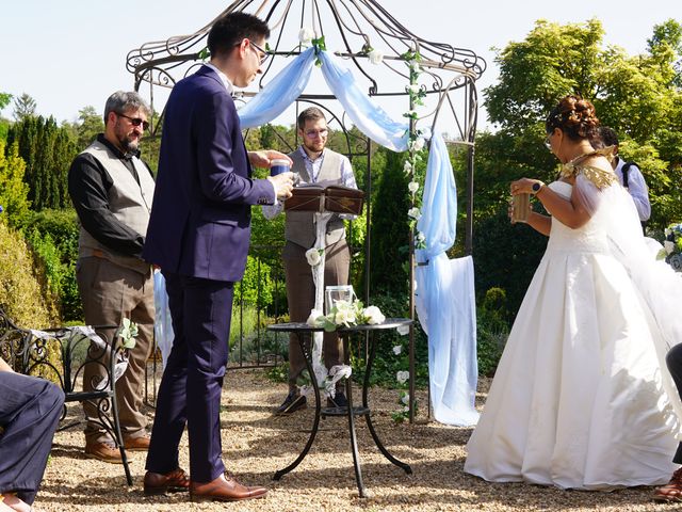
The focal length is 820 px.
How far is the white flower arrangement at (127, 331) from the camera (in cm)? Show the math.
Endpoints: (127, 317), (127, 349)
True span: about 16.7 cm
Apparent span = 349 - 317 = 32 px
Distance = focal length * true span / apparent span = 820 * 16.7 / 32 = 427.9 cm
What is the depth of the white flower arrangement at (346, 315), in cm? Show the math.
Endpoints: (307, 320), (381, 311)
True span: about 35.8 cm
Apparent span = sqrt((381 - 307)^2 + (320 - 311)^2) = 75 px
Distance = focal length * true span / apparent span = 820 * 35.8 / 75 = 391.4 cm
